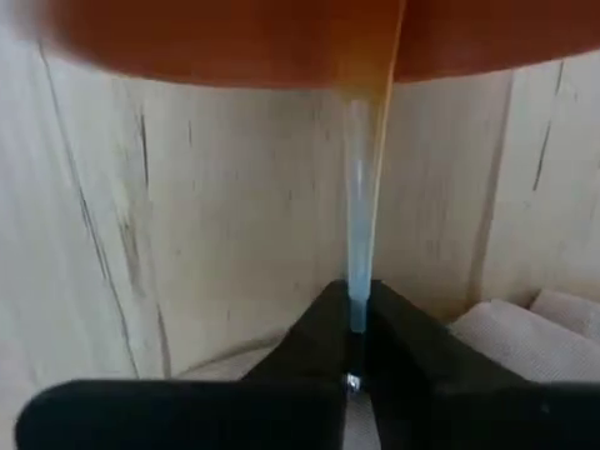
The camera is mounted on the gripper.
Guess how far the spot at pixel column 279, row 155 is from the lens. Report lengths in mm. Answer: 87 mm
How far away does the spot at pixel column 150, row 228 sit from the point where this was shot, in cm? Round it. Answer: 9 cm
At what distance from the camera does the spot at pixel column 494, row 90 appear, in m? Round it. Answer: 0.09 m
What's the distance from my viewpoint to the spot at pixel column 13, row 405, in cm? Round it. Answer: 10 cm
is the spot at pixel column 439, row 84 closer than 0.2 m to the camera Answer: yes
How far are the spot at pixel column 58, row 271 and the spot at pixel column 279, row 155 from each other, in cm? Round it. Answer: 5 cm
